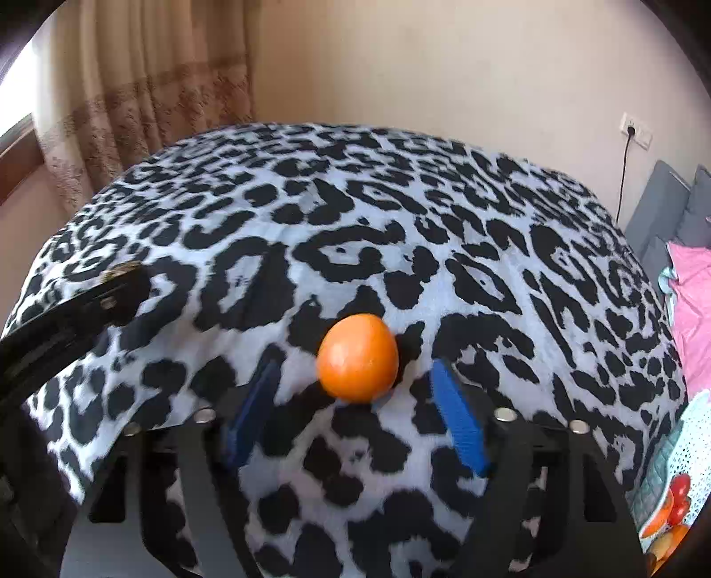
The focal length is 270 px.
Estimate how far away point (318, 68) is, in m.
0.748
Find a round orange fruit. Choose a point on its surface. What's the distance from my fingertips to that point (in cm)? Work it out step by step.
Where the fingertips would meet: pixel (354, 367), depth ≈ 12.9 cm
Round orange fruit: pixel (356, 360), depth ≈ 11.1 cm
Ahead = object depth - fingertip depth = 11.1 - 12.9 = -1.8 cm
Right of the fingertips ≈ 0.1 cm
Down from the fingertips ≈ -0.8 cm
Distance = √(ahead² + right² + down²) = √((-1.8)² + 0.1² + (-0.8)²) = 2.0 cm
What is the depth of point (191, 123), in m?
0.638
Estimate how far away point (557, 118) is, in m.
0.595
